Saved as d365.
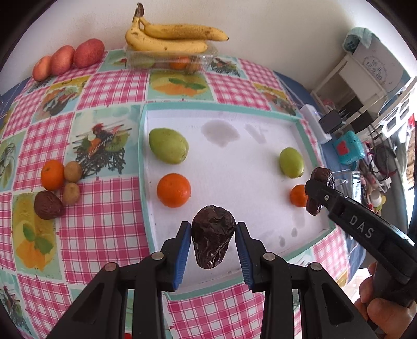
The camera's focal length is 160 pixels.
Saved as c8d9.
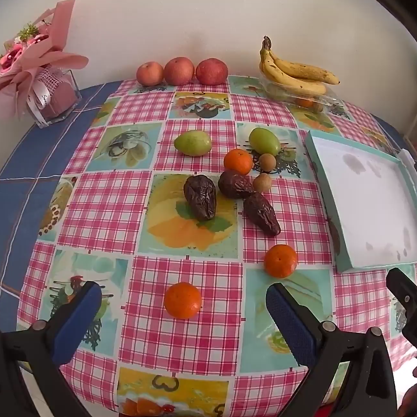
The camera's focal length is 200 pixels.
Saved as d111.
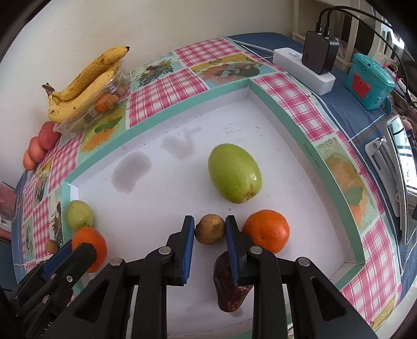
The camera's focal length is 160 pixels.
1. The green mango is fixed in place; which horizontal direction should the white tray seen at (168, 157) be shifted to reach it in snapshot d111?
right
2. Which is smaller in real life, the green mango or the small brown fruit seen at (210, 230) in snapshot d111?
the small brown fruit
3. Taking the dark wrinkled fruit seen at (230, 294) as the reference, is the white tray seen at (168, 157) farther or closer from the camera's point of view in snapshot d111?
farther
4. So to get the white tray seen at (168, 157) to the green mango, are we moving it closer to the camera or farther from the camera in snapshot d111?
closer
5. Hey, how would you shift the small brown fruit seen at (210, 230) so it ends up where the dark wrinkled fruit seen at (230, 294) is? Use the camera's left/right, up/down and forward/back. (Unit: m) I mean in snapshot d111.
0.014 meters to the right; 0.045 meters down; 0.020 meters back
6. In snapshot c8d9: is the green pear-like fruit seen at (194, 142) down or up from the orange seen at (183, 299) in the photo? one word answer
up
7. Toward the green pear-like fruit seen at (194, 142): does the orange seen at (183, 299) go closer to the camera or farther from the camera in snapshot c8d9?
farther
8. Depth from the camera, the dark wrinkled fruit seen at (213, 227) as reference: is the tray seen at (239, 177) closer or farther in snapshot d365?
farther
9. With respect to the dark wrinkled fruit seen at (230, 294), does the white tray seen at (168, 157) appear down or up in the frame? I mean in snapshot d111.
up
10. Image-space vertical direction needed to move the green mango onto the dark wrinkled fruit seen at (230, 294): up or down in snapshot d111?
down
